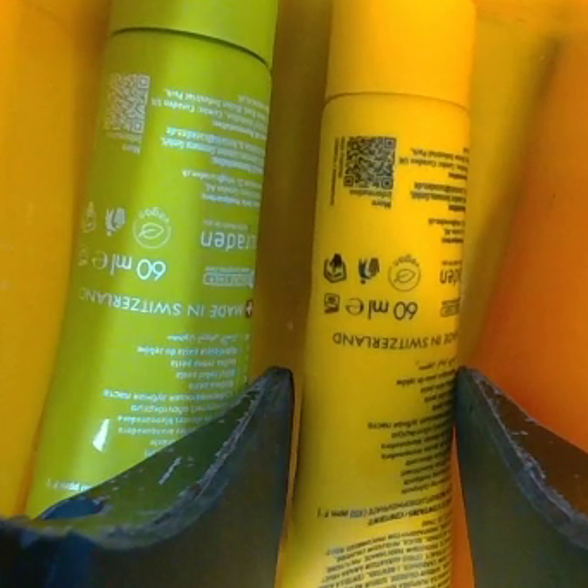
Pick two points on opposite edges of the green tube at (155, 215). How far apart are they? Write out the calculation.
Physical size ~ 3.0 cm
Endpoints: (85, 204), (257, 232)
Size in the image = sqrt((257 - 85)**2 + (232 - 204)**2) = 174 px
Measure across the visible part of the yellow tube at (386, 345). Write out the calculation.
Physical size ~ 3.0 cm
Endpoints: (307, 338), (456, 352)
Size in the image = sqrt((456 - 307)**2 + (352 - 338)**2) = 150 px
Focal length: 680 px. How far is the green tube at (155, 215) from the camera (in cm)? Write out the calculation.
Depth = focal length * physical size / size in the image = 680 * 3.0 / 174 = 11.7 cm
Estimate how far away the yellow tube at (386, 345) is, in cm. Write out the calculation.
Depth = focal length * physical size / size in the image = 680 * 3.0 / 150 = 13.6 cm
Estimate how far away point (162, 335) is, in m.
0.116
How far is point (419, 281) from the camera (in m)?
0.127
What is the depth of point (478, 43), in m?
0.154
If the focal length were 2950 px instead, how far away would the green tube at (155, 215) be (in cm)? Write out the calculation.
Depth = focal length * physical size / size in the image = 2950 * 3.0 / 174 = 50.9 cm
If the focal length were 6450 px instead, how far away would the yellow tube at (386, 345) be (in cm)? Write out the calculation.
Depth = focal length * physical size / size in the image = 6450 * 3.0 / 150 = 129.0 cm
